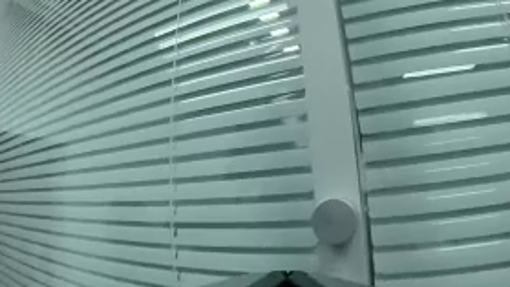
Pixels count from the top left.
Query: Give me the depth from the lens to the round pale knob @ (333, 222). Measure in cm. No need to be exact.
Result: 18 cm.
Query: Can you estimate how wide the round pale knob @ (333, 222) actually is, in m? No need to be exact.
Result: 0.03 m.
